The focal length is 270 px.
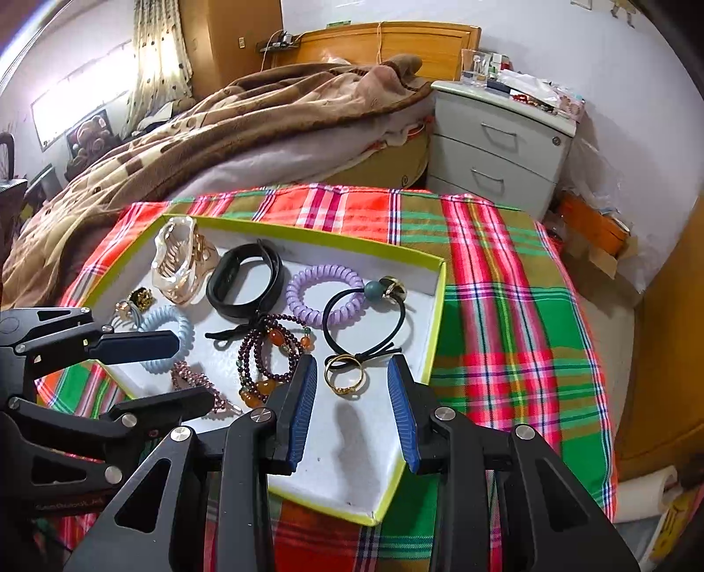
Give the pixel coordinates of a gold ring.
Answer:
(346,374)

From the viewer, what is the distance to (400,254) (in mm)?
170

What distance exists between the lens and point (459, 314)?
0.574 ft

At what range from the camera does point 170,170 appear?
399mm

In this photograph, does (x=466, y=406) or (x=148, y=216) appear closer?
(x=466, y=406)

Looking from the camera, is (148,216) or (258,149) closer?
(148,216)

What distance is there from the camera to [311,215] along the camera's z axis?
0.790ft

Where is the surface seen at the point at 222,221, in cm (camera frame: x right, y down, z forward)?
(-10.8, -6.3, 20.6)

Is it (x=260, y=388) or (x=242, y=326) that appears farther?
(x=242, y=326)

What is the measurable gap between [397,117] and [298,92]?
0.447 m

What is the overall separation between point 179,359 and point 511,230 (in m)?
0.304

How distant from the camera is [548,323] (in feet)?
0.523

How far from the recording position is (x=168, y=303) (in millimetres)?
189

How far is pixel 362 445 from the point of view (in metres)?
0.125

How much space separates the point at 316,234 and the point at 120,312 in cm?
17.4

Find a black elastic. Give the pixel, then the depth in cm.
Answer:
(365, 317), 17.3 cm

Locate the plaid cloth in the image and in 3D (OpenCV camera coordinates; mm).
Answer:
(506,308), at (113, 9, 172)

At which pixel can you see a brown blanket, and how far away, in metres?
(220, 128), 0.439 metres

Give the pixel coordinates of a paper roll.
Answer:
(643,489)

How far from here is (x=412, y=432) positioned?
0.073 m

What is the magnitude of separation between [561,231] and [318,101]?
0.907 meters

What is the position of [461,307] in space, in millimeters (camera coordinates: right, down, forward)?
(77, 8, 178)
